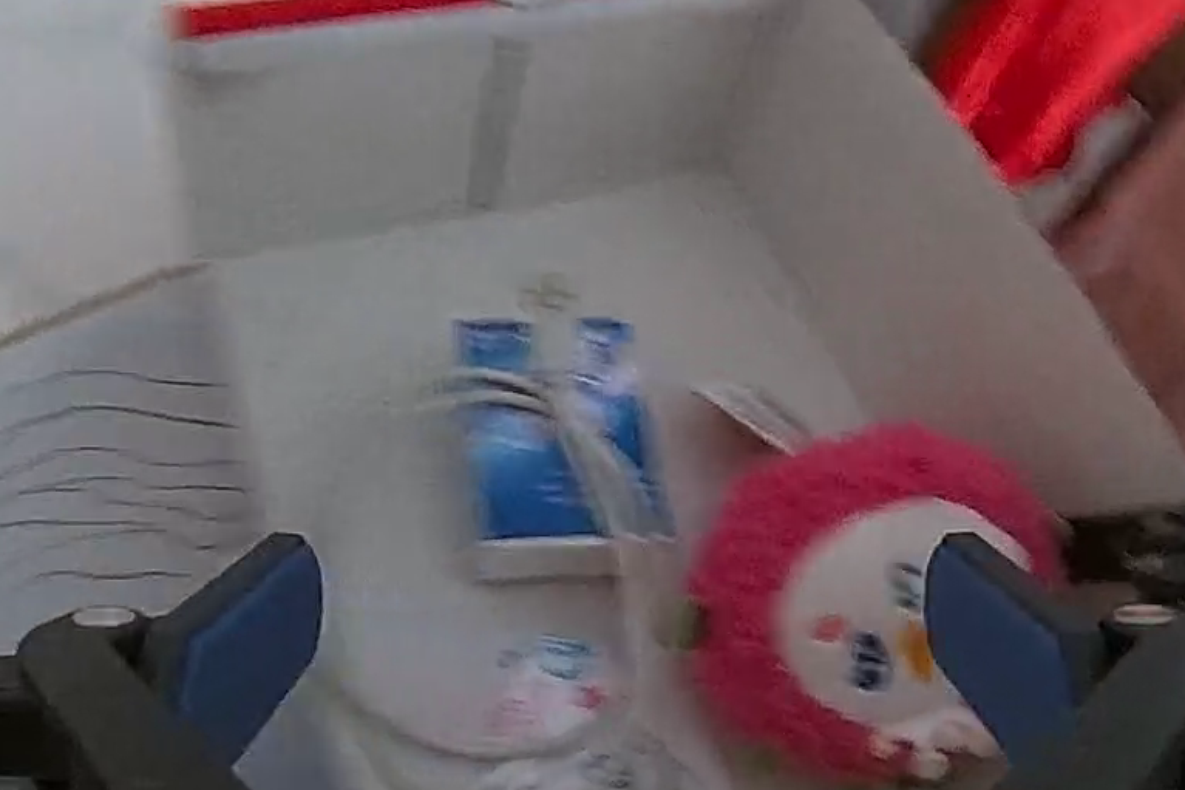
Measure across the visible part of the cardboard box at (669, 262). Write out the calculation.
Actual size ≈ 24.1 cm
Edges: (234, 376), (995, 177)
Size in the image = sqrt((995 - 234)^2 + (376 - 177)^2) = 787 px
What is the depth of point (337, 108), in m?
0.344
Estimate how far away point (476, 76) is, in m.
0.356
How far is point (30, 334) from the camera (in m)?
0.345
